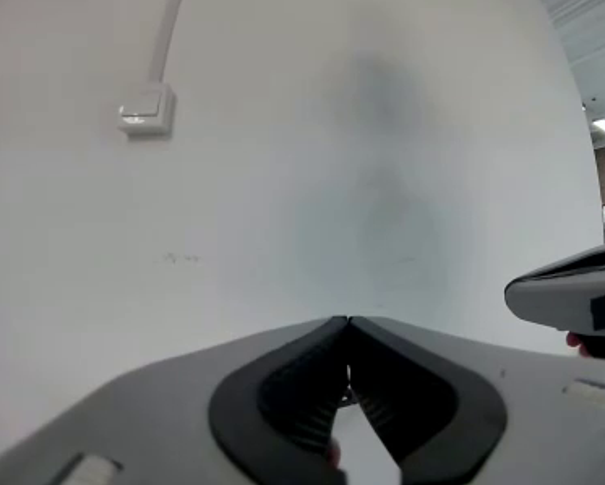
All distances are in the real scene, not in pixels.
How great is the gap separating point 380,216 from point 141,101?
1.611 feet

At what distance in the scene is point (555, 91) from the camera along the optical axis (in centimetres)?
61.6

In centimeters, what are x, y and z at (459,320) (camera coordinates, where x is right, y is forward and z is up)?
(38.1, 52.9, -20.9)

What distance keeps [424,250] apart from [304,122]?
0.38m

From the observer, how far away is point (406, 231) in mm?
491

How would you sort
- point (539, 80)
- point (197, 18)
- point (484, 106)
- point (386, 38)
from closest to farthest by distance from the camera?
point (197, 18), point (386, 38), point (484, 106), point (539, 80)

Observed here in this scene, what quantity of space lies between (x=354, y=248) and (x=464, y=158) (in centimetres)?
38.7

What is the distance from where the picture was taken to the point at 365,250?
0.48m

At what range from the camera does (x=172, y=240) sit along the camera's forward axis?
0.41 m

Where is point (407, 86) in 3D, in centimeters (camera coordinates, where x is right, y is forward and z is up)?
(24.5, 47.2, 37.2)

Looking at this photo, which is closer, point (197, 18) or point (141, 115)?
point (141, 115)

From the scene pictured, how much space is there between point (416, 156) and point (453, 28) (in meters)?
0.52

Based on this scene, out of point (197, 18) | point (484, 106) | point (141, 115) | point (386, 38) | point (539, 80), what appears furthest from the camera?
point (539, 80)

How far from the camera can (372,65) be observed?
45.3 centimetres

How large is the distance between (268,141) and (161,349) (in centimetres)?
42.5

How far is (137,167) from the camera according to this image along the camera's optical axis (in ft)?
1.28

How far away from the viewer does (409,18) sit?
0.46 metres

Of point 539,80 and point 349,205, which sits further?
point 539,80

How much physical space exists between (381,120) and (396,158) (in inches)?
3.53

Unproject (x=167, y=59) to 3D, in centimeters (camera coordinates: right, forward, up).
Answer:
(-28.1, 37.9, 34.3)

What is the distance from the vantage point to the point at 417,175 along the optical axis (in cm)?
48.9

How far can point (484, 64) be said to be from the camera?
1.699 feet

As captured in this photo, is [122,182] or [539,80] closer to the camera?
[122,182]
